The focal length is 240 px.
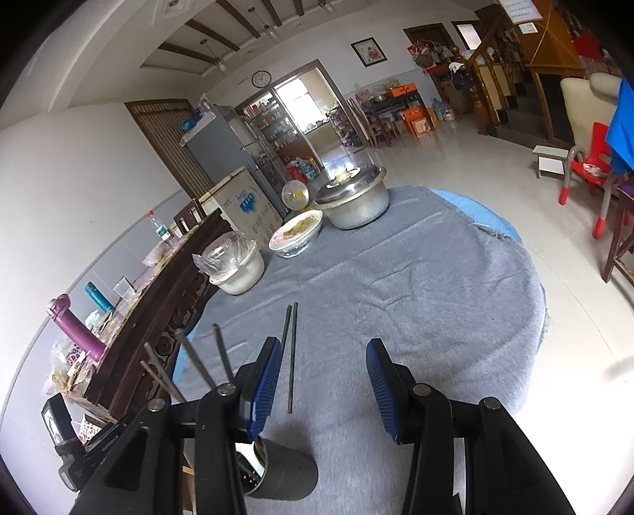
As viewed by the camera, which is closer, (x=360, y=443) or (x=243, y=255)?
(x=360, y=443)

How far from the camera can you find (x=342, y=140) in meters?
4.390

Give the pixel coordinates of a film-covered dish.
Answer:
(297, 234)

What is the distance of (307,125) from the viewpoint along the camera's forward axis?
416.5cm

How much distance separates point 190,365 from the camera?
549 mm

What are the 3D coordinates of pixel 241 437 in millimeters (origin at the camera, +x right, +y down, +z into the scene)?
(-26, 51, 63)

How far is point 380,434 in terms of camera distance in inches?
9.34

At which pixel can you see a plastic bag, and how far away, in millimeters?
(225, 251), 627 millimeters

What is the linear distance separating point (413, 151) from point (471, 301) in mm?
3155

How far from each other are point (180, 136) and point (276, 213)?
1834 millimetres

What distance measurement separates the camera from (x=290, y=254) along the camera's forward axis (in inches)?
27.32

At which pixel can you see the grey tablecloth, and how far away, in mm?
(436,297), 339 mm

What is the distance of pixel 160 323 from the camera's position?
1.982ft

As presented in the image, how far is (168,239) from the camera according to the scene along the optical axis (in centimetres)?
103.2

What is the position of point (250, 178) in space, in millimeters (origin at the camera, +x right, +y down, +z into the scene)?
(-810, -1152, 2542)

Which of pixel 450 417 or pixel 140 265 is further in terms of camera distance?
pixel 140 265

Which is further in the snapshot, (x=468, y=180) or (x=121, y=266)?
(x=468, y=180)

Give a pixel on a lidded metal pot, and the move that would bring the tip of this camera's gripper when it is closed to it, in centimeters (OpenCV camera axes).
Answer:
[353,202], offset (7.5, -22.0, 43.2)

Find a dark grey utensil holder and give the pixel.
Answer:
[285, 472]

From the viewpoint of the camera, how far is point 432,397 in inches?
2.78

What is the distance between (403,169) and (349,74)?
2.684 metres

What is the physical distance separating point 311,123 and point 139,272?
13.795 feet
